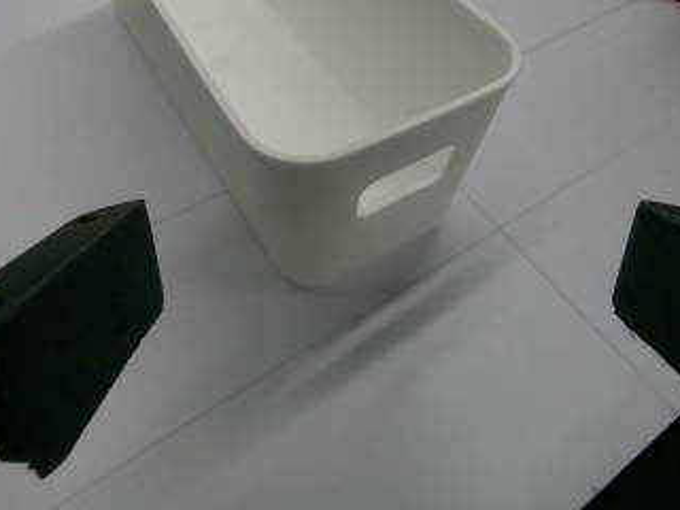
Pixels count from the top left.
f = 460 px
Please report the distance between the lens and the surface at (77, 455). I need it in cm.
17.1 cm.

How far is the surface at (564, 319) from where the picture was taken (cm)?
20.1 cm.

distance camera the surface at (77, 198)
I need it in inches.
9.0 in.

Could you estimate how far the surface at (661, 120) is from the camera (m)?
0.265 m.

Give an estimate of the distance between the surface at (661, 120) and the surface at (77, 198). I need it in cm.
32.6 cm.

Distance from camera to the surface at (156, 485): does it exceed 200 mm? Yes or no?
No.

